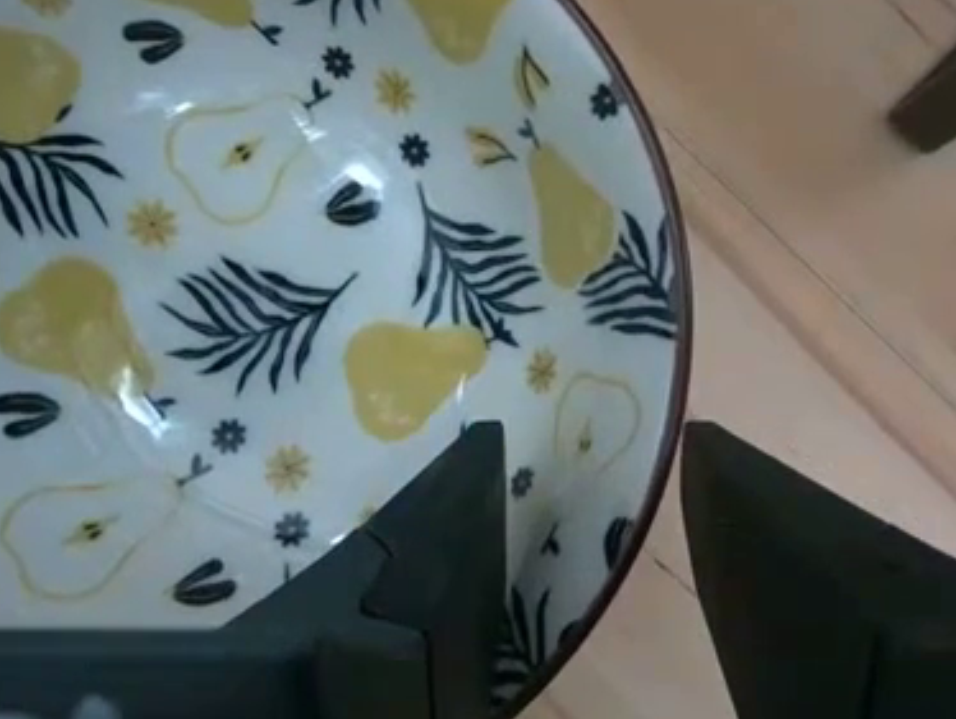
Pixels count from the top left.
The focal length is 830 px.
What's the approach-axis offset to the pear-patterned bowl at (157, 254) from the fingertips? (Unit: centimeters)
3.1 centimeters

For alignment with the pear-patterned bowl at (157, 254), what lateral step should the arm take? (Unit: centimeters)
left by 6.8 centimeters

